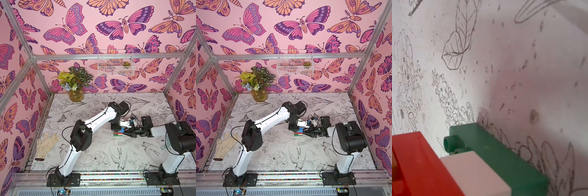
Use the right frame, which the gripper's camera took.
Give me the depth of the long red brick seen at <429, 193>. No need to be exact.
~3 inches
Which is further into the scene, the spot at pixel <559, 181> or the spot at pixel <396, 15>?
the spot at pixel <396, 15>
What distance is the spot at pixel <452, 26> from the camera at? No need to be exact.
~7 inches
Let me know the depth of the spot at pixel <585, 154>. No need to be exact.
~4 inches
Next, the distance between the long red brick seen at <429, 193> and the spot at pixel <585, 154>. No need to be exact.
~2 inches
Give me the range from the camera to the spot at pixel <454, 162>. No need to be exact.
~4 inches
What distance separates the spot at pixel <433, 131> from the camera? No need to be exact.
~9 inches
